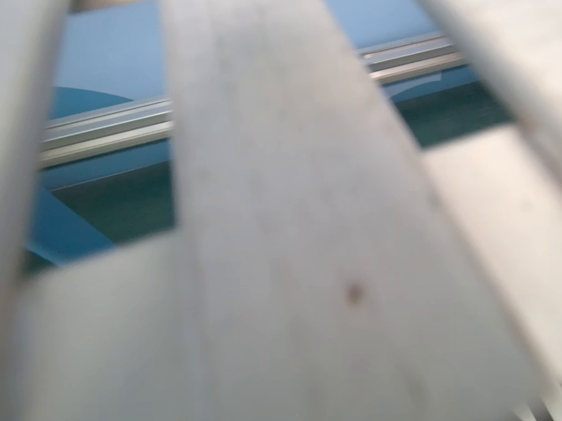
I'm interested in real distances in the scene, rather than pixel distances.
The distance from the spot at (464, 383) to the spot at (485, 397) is 0.3 centimeters.
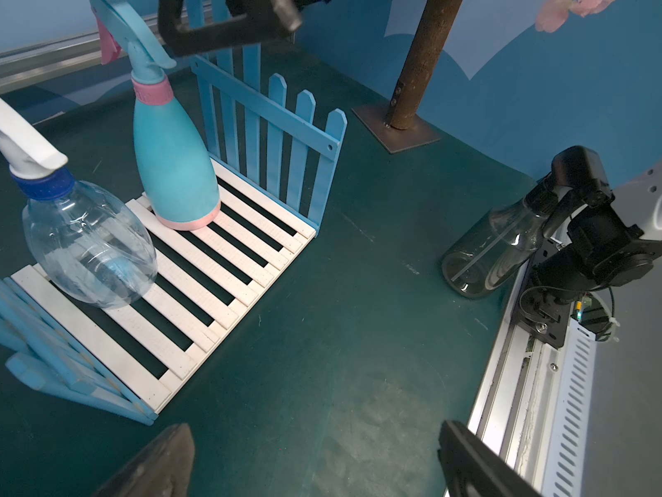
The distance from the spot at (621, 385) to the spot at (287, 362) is 44.2 centimeters.
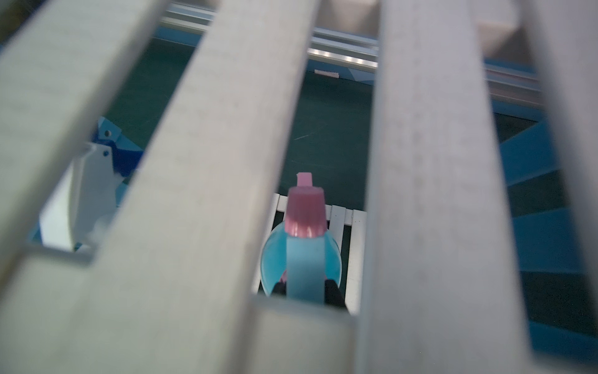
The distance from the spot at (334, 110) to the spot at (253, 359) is 37.1 centimeters.
